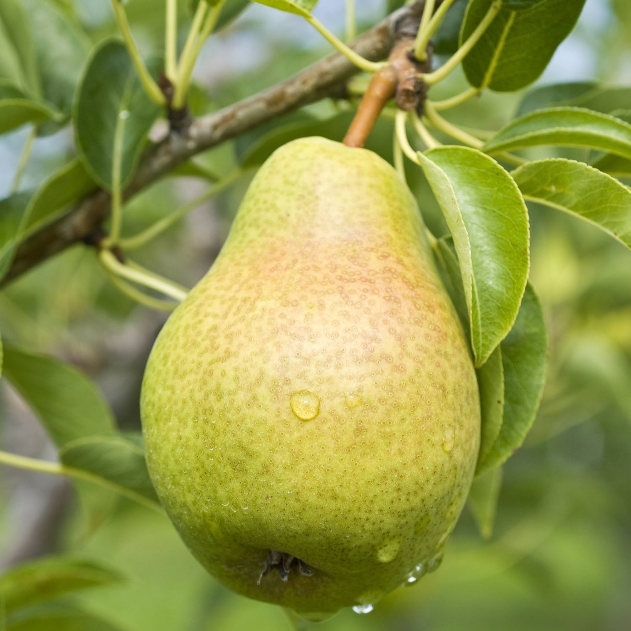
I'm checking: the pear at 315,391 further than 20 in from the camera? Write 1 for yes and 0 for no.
0
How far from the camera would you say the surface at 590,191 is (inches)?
9.3 in
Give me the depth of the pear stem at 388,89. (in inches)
10.3 in
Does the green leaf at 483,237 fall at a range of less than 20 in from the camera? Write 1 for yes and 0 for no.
1
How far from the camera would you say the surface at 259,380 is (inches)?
8.6 in
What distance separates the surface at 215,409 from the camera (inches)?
8.8 in
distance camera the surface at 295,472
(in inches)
8.5 in
